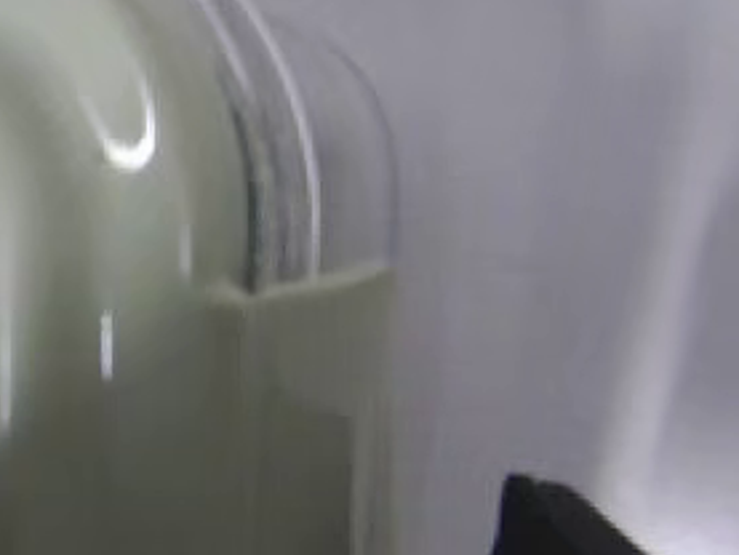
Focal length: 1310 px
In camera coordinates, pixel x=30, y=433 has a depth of 103 mm.
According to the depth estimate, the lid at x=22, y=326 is 102 mm from the camera.
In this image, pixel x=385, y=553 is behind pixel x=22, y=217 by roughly 58 mm.
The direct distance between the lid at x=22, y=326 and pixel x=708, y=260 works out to 70 mm.
